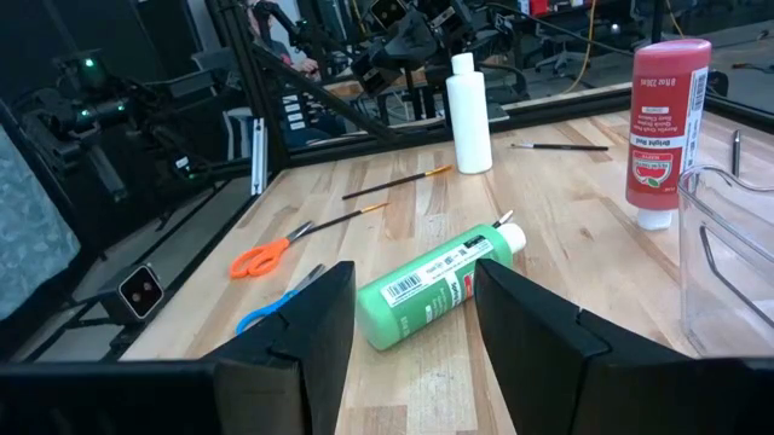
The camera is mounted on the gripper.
- If a cover slid in from the right edge of the image, would the green bottle seen at (423, 289) be hidden before or after the pink-red bottle seen at (670, 62)?
= after
- After rotating the frame by 180°, which direction from the green bottle seen at (423, 289), left or right, would you look to find the pink-red bottle seen at (670, 62)?
= left
